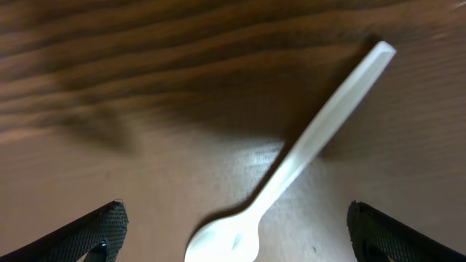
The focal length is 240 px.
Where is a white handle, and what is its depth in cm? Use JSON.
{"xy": [338, 108], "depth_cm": 11.1}
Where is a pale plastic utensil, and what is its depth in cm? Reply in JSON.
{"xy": [223, 242], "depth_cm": 14.0}
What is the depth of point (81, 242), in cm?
7.1
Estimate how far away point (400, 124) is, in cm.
11.4
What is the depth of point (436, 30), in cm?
9.9
